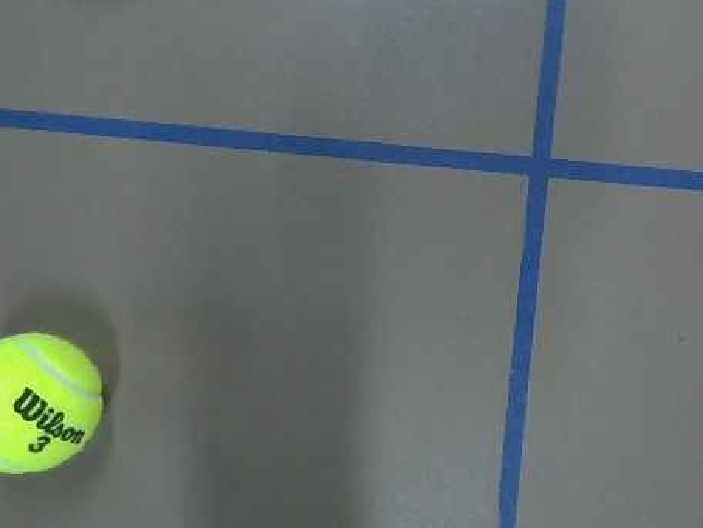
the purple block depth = Not in the image.
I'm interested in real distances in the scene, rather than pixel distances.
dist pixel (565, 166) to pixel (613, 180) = 0.026 m.
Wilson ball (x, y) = (28, 404)
